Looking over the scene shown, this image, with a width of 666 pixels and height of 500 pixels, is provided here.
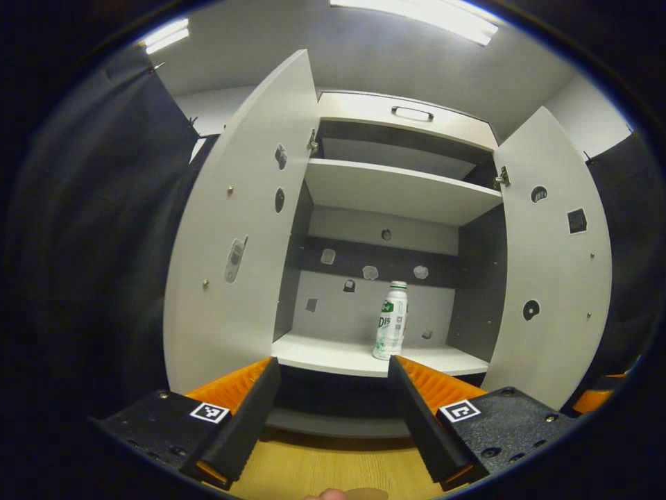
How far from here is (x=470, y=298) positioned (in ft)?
1.778

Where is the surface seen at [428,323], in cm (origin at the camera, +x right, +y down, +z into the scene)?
(30.4, 26.7, 62.6)

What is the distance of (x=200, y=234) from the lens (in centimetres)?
15.9

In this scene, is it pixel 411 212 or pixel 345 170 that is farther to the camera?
pixel 411 212

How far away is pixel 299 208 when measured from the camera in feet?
1.731

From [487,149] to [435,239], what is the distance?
377 millimetres

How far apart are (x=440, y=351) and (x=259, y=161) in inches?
26.21

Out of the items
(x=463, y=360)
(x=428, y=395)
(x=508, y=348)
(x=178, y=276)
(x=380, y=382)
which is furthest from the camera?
(x=380, y=382)

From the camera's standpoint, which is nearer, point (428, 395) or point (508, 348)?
point (428, 395)

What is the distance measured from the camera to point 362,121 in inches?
17.83

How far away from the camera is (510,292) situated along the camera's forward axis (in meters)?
0.360

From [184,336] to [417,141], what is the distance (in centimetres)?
65.9

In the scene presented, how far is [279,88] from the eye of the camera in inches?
8.64

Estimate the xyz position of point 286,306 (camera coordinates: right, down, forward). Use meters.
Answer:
(-0.121, 0.167, 0.552)

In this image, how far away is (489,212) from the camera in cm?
50.4

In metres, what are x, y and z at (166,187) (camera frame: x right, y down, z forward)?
(-0.715, -0.306, 0.718)

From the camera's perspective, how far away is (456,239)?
68.2cm

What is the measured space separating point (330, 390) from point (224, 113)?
73.86 inches

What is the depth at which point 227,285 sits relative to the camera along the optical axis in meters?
0.211

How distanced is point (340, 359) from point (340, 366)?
46 mm

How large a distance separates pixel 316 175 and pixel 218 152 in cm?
37.1

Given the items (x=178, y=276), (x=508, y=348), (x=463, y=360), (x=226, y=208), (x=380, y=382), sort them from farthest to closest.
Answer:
(x=380, y=382), (x=463, y=360), (x=508, y=348), (x=226, y=208), (x=178, y=276)
